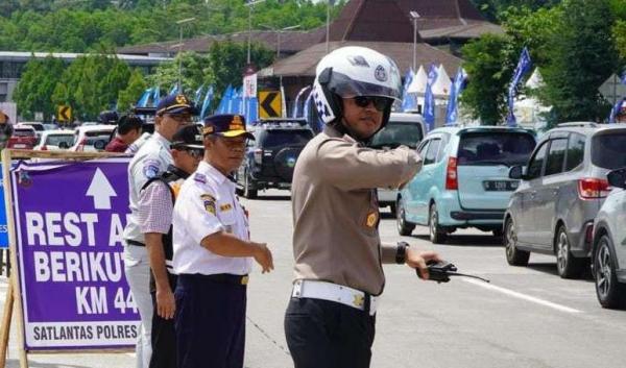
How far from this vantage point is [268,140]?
39.6 metres

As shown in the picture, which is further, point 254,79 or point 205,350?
point 254,79

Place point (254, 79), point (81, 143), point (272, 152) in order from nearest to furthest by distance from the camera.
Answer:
point (81, 143)
point (272, 152)
point (254, 79)

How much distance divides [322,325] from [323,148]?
64 cm

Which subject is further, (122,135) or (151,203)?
(122,135)

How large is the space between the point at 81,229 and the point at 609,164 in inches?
336

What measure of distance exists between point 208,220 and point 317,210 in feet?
4.87

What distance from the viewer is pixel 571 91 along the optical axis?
46250mm

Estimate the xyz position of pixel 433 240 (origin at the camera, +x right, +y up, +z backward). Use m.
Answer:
(1.73, -0.81, -24.45)

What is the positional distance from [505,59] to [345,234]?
54.2 meters

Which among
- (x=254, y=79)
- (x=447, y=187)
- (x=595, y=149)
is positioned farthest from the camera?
(x=254, y=79)

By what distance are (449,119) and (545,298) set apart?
3904cm

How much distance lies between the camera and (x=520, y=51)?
6112cm

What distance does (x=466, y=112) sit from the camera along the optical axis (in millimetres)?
63281

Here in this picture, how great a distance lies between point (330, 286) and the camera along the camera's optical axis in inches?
241

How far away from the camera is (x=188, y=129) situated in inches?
343

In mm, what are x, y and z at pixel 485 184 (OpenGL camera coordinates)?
(2406, 0, -23734)

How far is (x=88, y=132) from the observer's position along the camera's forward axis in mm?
32469

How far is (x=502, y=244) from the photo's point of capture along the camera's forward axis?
81.1 feet

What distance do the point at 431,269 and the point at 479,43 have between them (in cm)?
5711

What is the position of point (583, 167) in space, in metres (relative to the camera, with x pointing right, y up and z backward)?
(2.87, 0.18, -18.08)

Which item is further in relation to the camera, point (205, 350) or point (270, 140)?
point (270, 140)

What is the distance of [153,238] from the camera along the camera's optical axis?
8.39m
